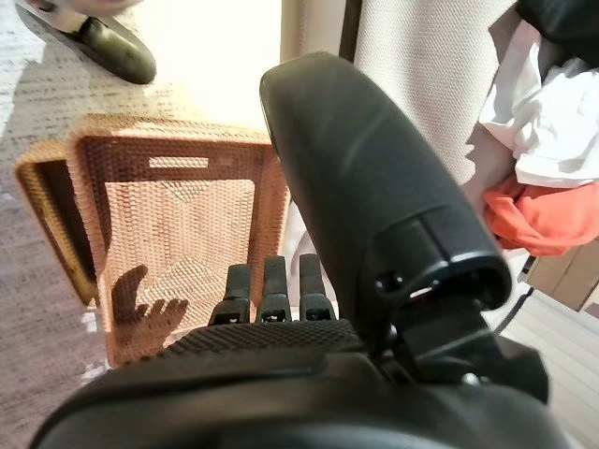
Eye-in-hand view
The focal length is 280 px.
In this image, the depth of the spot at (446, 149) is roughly 34.3 cm.
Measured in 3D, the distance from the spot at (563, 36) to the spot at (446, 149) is 13.9 cm.
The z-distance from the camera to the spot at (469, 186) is 36.1 cm.
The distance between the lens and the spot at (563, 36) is 26.9 cm.
